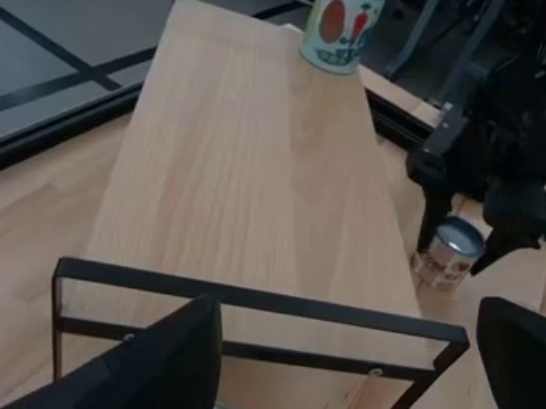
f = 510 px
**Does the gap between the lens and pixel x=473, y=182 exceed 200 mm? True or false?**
true

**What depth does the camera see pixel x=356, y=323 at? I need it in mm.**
244 mm, roughly.

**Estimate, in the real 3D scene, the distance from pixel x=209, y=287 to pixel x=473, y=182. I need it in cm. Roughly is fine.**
Close to 34 cm.

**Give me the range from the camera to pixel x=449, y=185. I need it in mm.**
The depth is 487 mm.

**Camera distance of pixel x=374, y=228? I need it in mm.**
Around 355 mm.

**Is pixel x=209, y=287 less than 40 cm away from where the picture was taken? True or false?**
true

